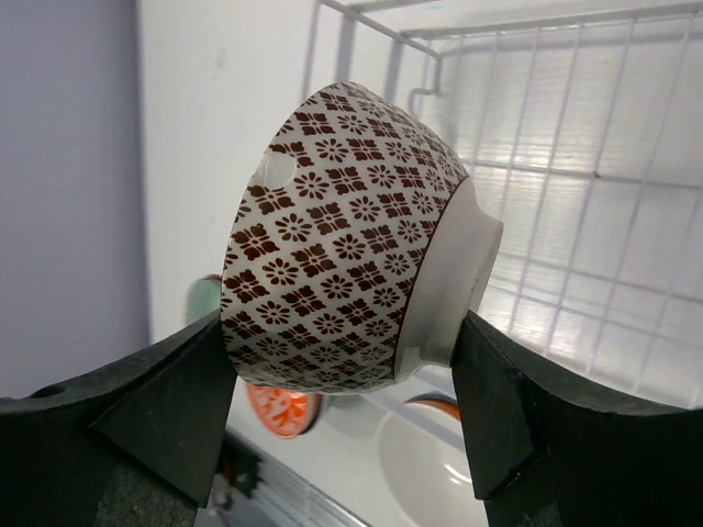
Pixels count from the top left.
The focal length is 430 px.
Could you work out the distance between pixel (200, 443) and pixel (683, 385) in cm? 29.8cm
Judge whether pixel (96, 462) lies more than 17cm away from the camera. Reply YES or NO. NO
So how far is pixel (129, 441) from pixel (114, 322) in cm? 84.8cm
